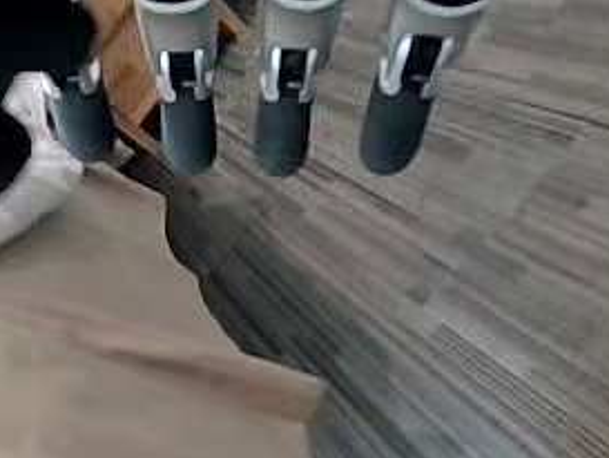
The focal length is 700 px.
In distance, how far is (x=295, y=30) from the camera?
5.83 inches

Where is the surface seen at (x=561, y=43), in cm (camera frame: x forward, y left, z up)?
(99.4, -31.6, 23.2)

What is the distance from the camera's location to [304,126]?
176 mm

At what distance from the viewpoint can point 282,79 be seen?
6.35 inches

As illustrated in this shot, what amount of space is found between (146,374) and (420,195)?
631mm

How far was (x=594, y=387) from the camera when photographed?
0.727 metres

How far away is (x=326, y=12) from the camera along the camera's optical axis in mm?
147

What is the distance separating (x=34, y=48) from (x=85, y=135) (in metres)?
0.100

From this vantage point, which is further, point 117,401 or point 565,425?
point 565,425

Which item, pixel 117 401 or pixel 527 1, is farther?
pixel 527 1

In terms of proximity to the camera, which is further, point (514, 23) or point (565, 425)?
point (514, 23)

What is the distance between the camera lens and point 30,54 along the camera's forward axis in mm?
61

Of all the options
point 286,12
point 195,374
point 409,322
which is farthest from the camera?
point 409,322

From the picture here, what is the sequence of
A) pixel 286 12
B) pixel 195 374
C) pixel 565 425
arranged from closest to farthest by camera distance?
pixel 286 12 < pixel 195 374 < pixel 565 425

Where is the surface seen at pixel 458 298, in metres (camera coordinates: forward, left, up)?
(0.879, -0.177, -0.084)

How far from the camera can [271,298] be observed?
3.578 feet

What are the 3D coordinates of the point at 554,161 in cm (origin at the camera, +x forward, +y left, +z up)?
(90.2, -28.4, 7.5)

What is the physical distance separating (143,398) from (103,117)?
0.972 ft

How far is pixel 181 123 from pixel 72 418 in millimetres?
235

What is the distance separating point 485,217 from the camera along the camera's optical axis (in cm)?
91.8

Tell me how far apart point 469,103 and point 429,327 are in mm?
339

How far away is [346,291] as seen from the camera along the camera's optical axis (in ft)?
3.270

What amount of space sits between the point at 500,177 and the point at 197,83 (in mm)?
814
